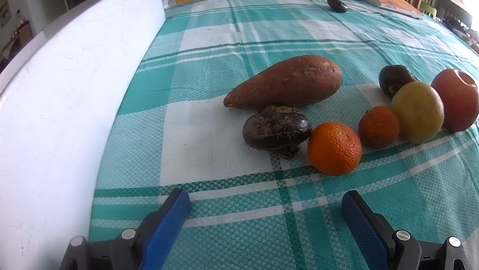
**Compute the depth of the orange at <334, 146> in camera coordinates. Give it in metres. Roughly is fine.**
0.11 metres

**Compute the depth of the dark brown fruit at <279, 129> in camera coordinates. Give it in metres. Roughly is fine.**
0.12 metres

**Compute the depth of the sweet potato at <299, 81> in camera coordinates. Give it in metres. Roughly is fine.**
0.14 metres

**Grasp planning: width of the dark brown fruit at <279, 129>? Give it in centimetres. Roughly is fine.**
4 centimetres

